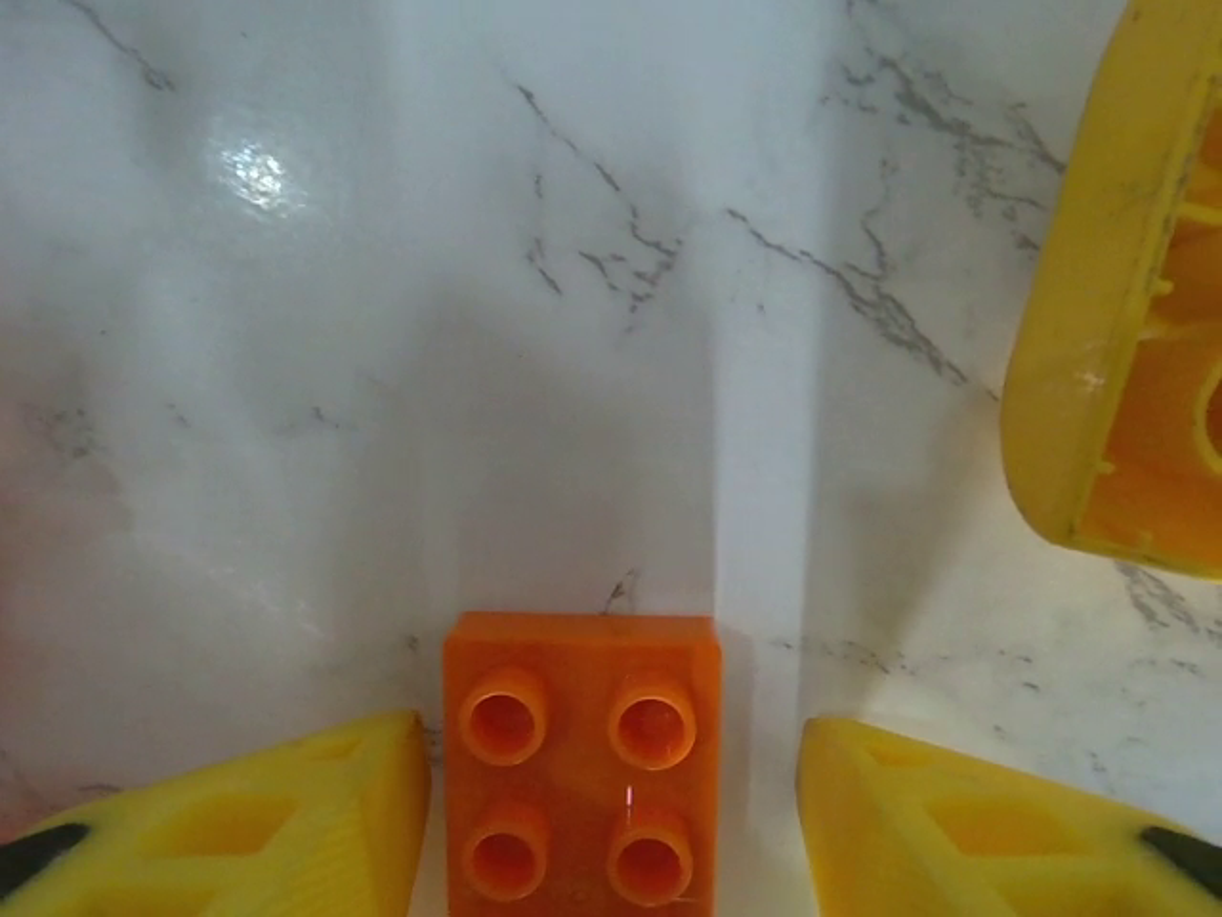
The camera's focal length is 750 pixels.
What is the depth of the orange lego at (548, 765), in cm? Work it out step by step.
True size ≈ 3.0 cm
Edge pixels: (445, 765), (716, 765)
Size in pixels = 716 - 445 = 271 px
Distance from the camera = focal length * true size / size in pixels = 750 * 3.0 / 271 = 8.3 cm
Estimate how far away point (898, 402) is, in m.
0.09
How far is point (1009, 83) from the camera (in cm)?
8.4
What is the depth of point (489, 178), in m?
0.09
